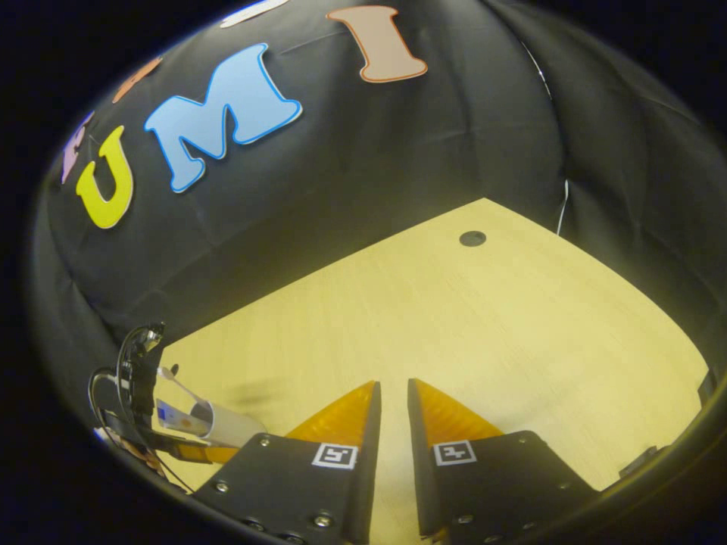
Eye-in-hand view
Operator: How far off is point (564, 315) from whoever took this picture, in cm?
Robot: Somewhere near 22 centimetres.
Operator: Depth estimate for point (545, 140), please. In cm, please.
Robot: Its depth is about 40 centimetres.
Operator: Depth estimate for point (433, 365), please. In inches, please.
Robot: I'd say 10 inches.
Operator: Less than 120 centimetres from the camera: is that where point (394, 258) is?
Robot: Yes
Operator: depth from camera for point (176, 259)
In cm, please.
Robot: Estimated at 48 centimetres.
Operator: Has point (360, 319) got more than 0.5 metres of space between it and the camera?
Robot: No
